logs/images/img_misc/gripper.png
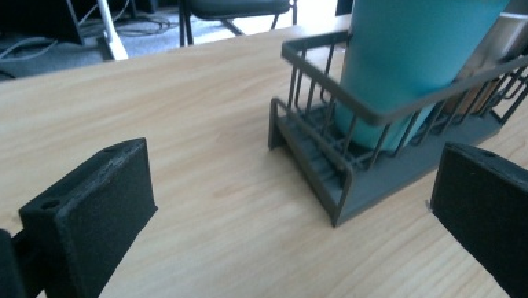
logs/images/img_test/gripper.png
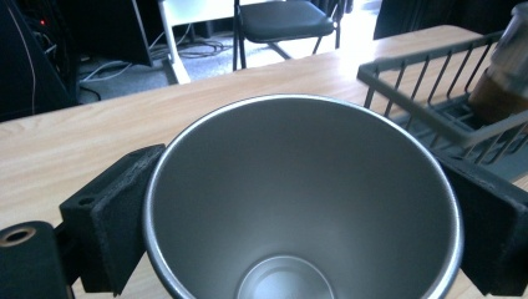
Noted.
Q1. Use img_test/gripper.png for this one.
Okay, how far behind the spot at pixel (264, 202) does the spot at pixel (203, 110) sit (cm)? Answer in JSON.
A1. {"answer_cm": 22.3}

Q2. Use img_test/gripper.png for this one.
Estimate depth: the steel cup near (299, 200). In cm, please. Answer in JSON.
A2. {"answer_cm": 11.5}

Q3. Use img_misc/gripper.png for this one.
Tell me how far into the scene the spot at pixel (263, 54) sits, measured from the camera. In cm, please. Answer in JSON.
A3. {"answer_cm": 40.8}

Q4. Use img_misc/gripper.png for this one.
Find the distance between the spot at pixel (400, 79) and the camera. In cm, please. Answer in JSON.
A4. {"answer_cm": 17.0}

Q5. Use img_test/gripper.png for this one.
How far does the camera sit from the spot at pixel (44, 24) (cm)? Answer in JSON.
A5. {"answer_cm": 140.0}

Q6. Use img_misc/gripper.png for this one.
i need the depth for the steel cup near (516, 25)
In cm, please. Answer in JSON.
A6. {"answer_cm": 19.5}

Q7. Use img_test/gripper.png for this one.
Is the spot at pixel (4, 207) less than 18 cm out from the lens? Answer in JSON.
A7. {"answer": false}

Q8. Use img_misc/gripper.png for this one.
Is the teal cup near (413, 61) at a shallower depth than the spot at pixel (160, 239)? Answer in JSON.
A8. {"answer": true}

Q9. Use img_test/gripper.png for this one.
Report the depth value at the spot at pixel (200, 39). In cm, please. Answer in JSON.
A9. {"answer_cm": 203.9}

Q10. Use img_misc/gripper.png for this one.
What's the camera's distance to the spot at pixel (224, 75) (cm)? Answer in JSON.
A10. {"answer_cm": 36.3}

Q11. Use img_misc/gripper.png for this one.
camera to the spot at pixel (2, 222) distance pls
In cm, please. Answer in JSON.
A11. {"answer_cm": 20.6}

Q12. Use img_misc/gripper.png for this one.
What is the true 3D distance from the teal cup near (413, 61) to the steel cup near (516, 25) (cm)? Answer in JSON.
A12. {"answer_cm": 10.0}

